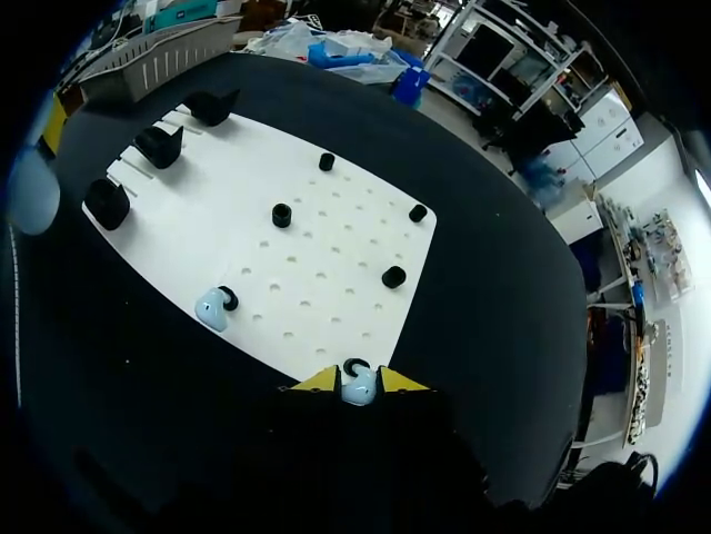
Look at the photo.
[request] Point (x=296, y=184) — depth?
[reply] I'd estimate 0.154 metres.
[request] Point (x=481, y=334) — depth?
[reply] I'd estimate 0.174 metres.
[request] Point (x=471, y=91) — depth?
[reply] I'd estimate 1.848 metres.
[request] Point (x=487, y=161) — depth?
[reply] I'd estimate 0.285 metres.
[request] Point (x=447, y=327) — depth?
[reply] I'd estimate 0.164 metres.
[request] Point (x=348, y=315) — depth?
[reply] I'd estimate 0.137 metres.
